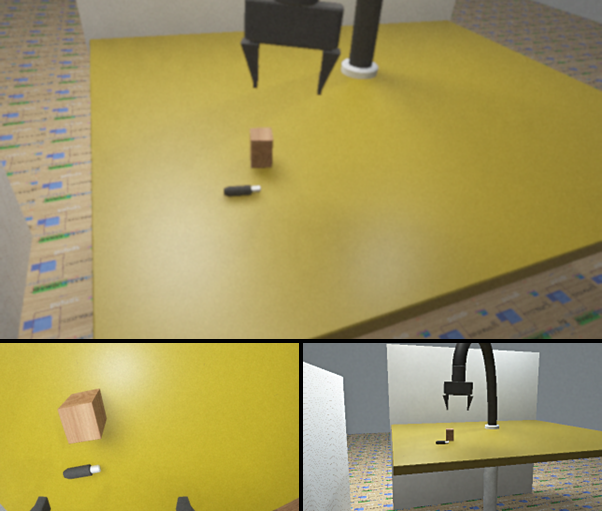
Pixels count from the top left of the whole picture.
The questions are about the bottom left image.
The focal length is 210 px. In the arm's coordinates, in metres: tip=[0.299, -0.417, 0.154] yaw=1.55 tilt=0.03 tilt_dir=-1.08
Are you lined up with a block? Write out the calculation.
Block: pixel (83, 416)
Spot straight below the gripper: (121, 419)
Error right in the picture: about -0.034 m
Error up in the picture: about 0.025 m
Picture right, in the arm's axes = (cos(yaw), sin(yaw)) = (cos(1.55), sin(1.55)) = (0.021, 1.000)
Picture up, in the arm's axes = (-sin(yaw), cos(yaw)) = (-1.000, 0.021)
Move = error right * picture right + error up * picture up = -0.034 * (0.021, 1.000) + 0.025 * (-1.000, 0.021) = (-0.026, -0.033) m
New position = tip + move = (0.299, -0.417) + (-0.026, -0.033) = (0.273, -0.450) m
Distance to move = sqrt((-0.026)^2 + (-0.033)^2) = 0.042 m
Lined up (within 0.02 m)? 0.042 >= 0.02, so no
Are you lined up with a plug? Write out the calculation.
Plug: pixel (81, 471)
Spot straight below the gripper: (121, 419)
Error right in the picture: about -0.055 m
Error up in the picture: about -0.068 m
Picture right, in the arm's axes = (cos(yaw), sin(yaw)) = (cos(1.55), sin(1.55)) = (0.021, 1.000)
Picture up, in the arm's axes = (-sin(yaw), cos(yaw)) = (-1.000, 0.021)
Move = error right * picture right + error up * picture up = -0.055 * (0.021, 1.000) + (-0.068) * (-1.000, 0.021) = (0.067, -0.056) m
New position = tip + move = (0.299, -0.417) + (0.067, -0.056) = (0.366, -0.473) m
Distance to move = sqrt(0.067^2 + (-0.056)^2) = 0.087 m
Lined up (within 0.02 m)? 0.087 >= 0.02, so no
